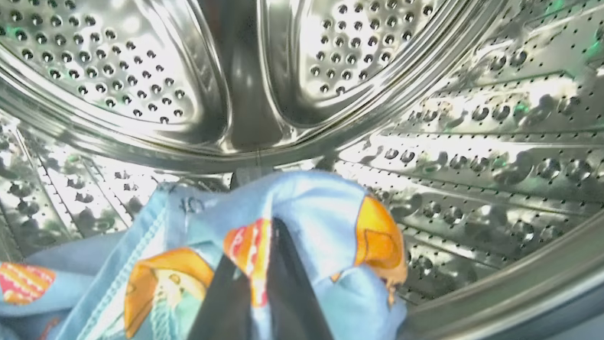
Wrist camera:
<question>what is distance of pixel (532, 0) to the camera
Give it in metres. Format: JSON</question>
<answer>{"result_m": 0.279}</answer>
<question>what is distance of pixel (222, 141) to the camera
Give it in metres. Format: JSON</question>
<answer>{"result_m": 0.390}</answer>
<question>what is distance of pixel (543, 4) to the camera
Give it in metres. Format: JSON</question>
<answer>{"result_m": 0.271}</answer>
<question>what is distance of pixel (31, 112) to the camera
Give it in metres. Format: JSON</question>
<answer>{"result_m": 0.328}</answer>
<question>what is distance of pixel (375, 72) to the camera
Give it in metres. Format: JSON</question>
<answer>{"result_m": 0.365}</answer>
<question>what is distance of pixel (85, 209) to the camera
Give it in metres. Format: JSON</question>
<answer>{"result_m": 0.302}</answer>
